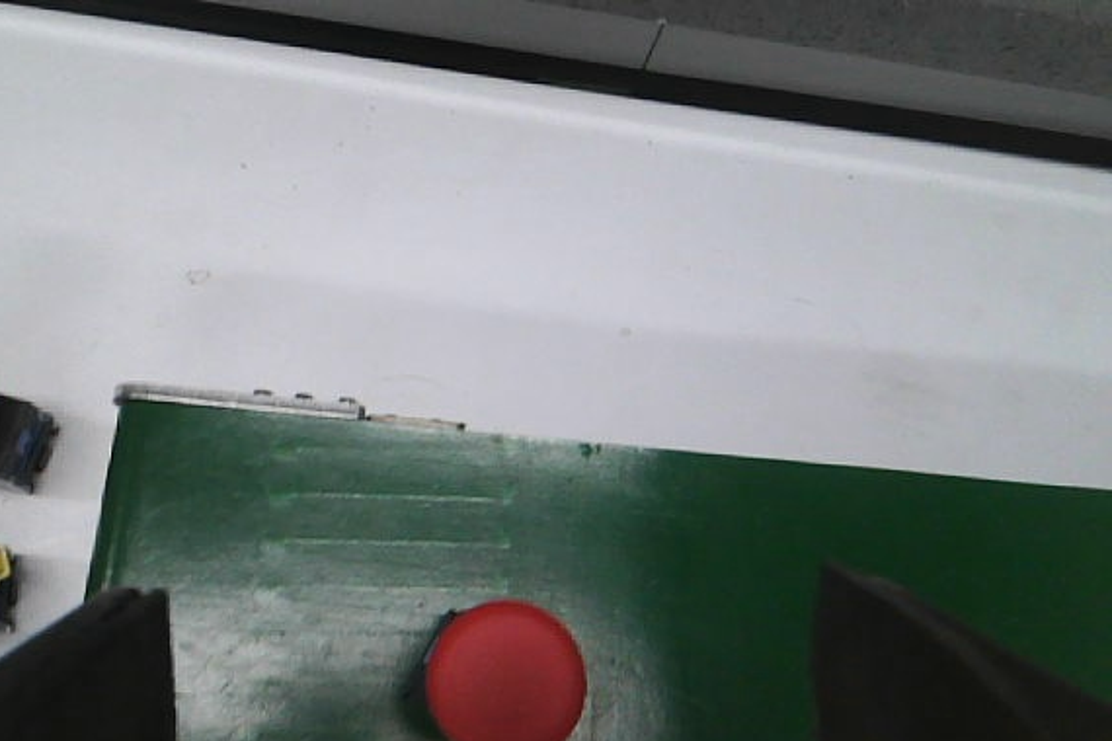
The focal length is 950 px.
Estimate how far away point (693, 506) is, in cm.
32.0
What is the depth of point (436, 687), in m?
0.229
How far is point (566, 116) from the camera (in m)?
0.435
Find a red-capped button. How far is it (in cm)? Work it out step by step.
Location: (508, 677)
Edge pixels: (426, 682), (586, 682)
Apparent size = 586 - 426 = 160 px
True size ~ 3.9 cm
Depth = focal length * true size / apparent size = 950 * 3.9 / 160 = 23.2 cm
